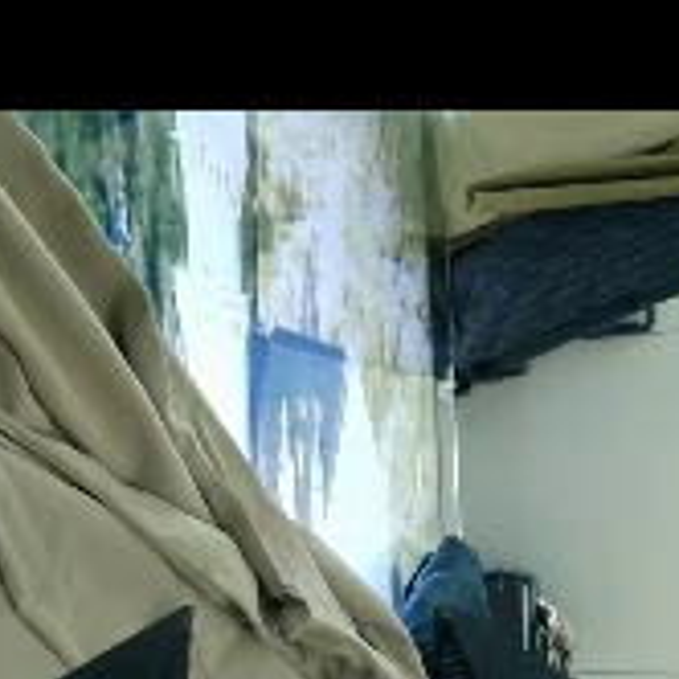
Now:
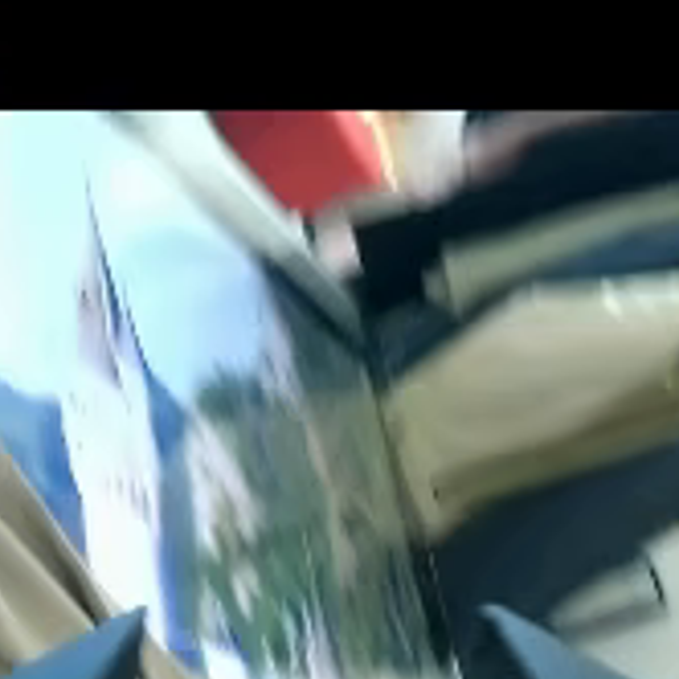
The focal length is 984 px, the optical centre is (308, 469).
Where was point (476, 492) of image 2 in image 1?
[502, 201]
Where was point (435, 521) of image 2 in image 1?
[450, 222]
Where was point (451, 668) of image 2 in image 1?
[437, 380]
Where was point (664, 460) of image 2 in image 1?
out of view
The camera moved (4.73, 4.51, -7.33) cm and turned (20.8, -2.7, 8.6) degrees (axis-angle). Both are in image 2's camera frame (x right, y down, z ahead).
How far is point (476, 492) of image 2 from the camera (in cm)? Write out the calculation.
In image 1: (502, 201)
Lens distortion: small
With the camera's turn undone = (502, 201) rotated by (-20.8, 2.7, -8.6) degrees = (528, 534)
Parallax in x = 528 − 476 = 52 px
Pixels from centre = 528 − 308 = 220 px
Depth = (focal length × move right − pixels from centre × move ahead) ÷ parallax = (984 × 4.73 − 220 × (-7.33)) ÷ 52 = (4654.32 − (-1612.6)) ÷ 52 = 6266.92 ÷ 52 = 120.5 cm
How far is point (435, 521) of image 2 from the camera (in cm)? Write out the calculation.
In image 1: (450, 222)
Lens distortion: small
With the camera's turn undone = (450, 222) rotated by (-20.8, 2.7, -8.6) degrees = (482, 561)
Parallax in x = 482 − 435 = 47 px
Pixels from centre = 482 − 308 = 174 px
Depth = (focal length × move right − pixels from centre × move ahead) ÷ parallax = (984 × 4.73 − 174 × (-7.33)) ÷ 47 = (4654.32 − (-1275.42)) ÷ 47 = 5929.74 ÷ 47 = 126.2 cm
